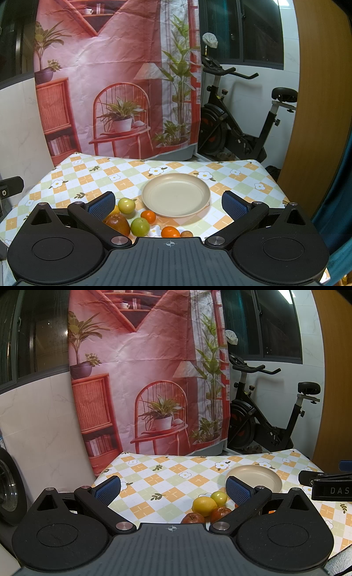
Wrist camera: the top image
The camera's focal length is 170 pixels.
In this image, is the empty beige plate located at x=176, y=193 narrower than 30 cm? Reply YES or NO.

YES.

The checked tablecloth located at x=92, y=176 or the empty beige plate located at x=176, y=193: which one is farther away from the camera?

The checked tablecloth.

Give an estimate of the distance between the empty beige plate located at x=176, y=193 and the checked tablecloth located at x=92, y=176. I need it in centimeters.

It comes to 33 cm.

